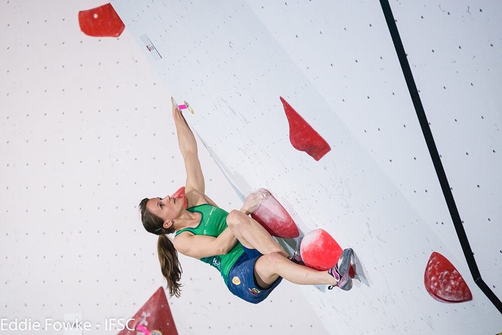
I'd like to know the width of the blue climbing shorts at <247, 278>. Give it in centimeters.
32.2 cm.
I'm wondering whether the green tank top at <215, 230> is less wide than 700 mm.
Yes.
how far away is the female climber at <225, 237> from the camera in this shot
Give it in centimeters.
324.1 cm.
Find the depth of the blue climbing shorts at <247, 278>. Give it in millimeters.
3209 mm.
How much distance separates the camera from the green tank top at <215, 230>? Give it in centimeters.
346.0 cm.
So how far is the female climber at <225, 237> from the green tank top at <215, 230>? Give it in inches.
9.0 in.
